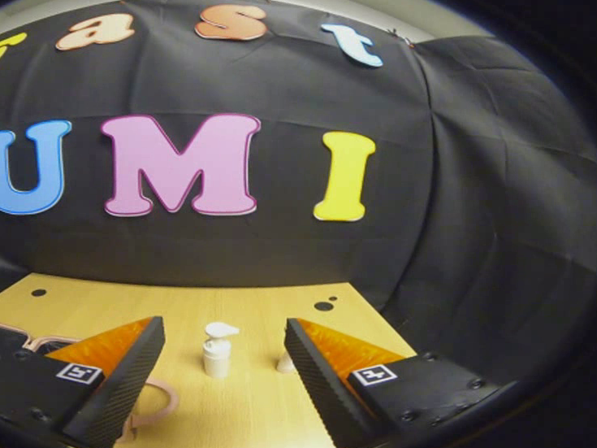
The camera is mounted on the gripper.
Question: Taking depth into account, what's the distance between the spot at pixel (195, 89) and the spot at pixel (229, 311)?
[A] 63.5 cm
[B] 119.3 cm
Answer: [A] 63.5 cm

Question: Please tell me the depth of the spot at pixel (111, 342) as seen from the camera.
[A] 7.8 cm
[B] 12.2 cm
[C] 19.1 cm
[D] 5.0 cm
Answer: [A] 7.8 cm

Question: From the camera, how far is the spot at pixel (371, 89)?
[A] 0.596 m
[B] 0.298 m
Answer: [A] 0.596 m

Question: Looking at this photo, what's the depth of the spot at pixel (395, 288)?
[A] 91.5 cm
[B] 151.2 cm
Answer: [A] 91.5 cm

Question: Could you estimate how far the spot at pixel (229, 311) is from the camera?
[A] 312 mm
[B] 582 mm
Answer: [B] 582 mm

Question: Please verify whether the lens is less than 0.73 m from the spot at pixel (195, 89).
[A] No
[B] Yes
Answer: [B] Yes

